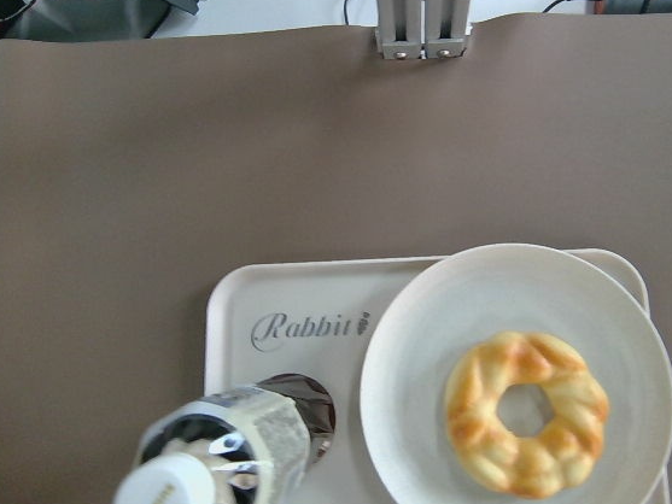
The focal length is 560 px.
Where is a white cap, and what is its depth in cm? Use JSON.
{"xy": [170, 488], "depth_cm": 21.0}
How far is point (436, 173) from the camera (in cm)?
41.7
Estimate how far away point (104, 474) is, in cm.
40.1
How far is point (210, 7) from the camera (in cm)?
58.0
